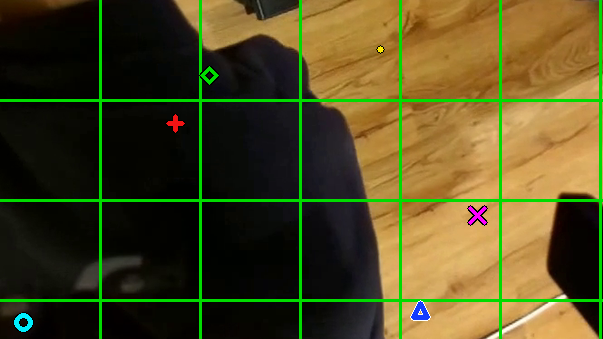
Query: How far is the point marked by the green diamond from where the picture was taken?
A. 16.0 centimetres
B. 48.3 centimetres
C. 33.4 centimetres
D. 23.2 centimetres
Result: A. 16.0 centimetres
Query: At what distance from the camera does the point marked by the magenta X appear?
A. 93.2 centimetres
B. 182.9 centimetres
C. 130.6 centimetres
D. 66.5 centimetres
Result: C. 130.6 centimetres
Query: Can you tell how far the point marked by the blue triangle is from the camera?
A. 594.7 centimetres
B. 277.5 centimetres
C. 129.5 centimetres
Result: C. 129.5 centimetres
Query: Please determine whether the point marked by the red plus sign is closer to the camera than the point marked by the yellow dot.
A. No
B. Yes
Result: B. Yes
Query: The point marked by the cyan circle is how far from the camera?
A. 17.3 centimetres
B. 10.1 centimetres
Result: B. 10.1 centimetres
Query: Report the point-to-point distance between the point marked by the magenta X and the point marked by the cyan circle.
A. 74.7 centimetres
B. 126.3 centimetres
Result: B. 126.3 centimetres
